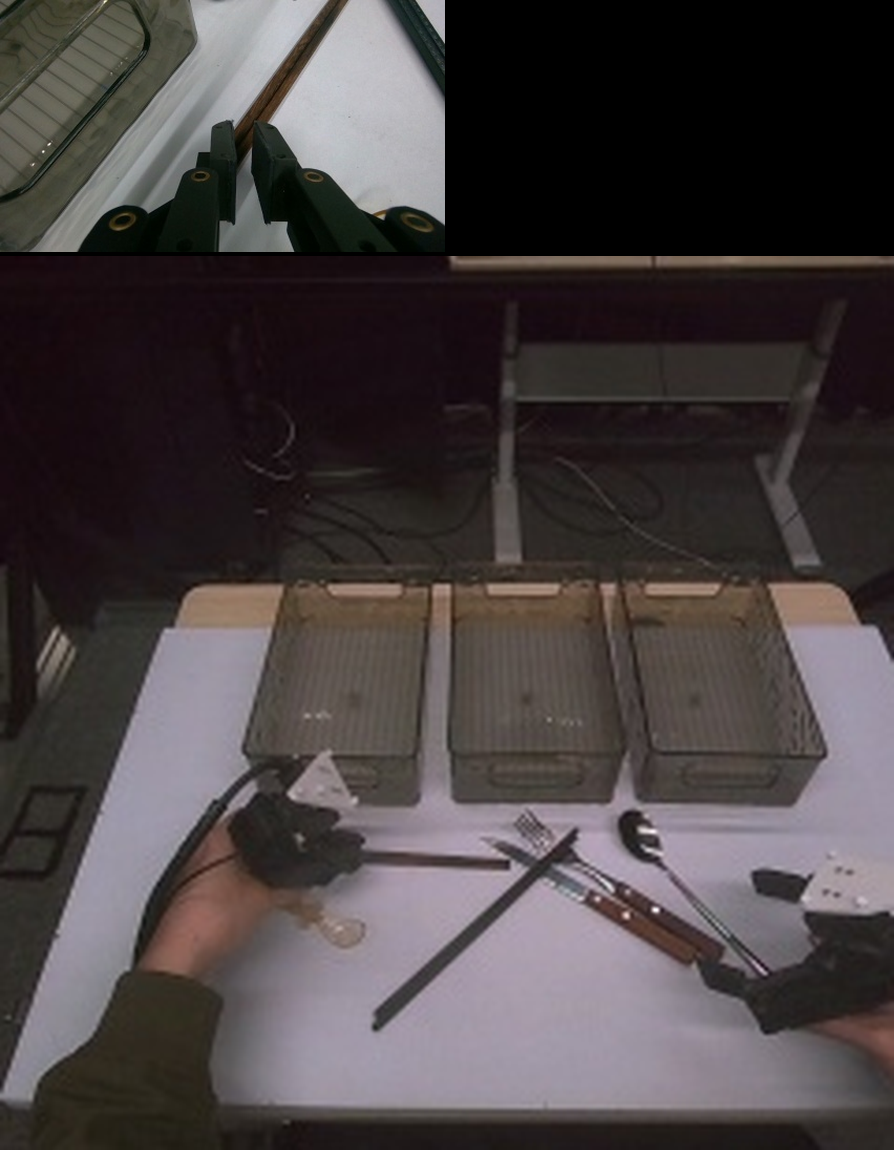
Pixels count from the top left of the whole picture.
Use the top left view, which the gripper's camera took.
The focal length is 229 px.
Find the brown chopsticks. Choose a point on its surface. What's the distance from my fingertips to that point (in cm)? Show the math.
Where the fingertips would meet: pixel (241, 141), depth ≈ 11.4 cm
Brown chopsticks: pixel (294, 58), depth ≈ 13.6 cm
Forward = object depth - fingertip depth = 13.6 - 11.4 = 2.2 cm
Right of the fingertips ≈ 3.3 cm
Down from the fingertips ≈ -4.8 cm
Distance = √(forward² + right² + down²) = √(2.2² + 3.3² + (-4.8)²) = 6.2 cm
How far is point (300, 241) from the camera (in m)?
0.064
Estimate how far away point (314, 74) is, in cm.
13.2
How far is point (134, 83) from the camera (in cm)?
10.9
